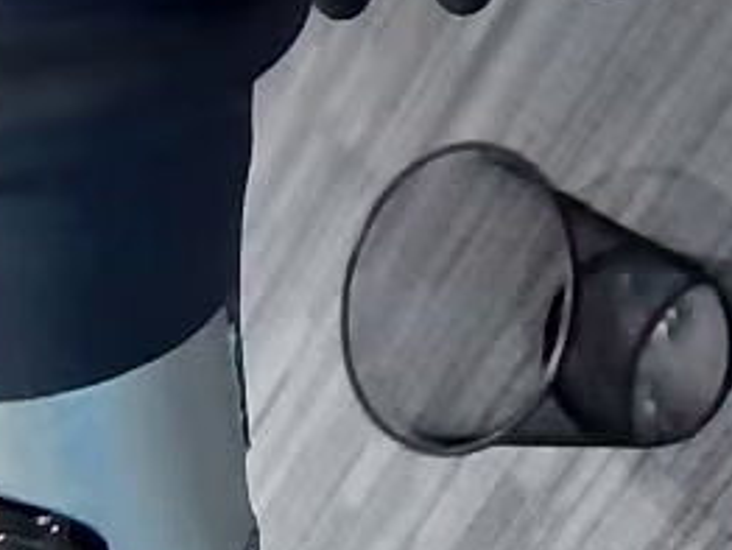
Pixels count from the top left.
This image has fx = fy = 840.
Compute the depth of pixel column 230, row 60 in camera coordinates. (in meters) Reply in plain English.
Pixel column 230, row 60 appears at a camera distance of 0.060 meters.
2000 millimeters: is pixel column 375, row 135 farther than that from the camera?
no
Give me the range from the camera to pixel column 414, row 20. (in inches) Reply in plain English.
Pixel column 414, row 20 is at a depth of 43.7 inches.
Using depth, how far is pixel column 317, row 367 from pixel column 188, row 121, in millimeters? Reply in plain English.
distance from pixel column 317, row 367 to pixel column 188, row 121 is roughly 1051 millimeters
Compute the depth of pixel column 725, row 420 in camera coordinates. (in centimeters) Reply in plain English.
The z-distance from the camera to pixel column 725, row 420 is 72.8 centimeters.
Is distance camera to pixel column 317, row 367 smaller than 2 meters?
yes
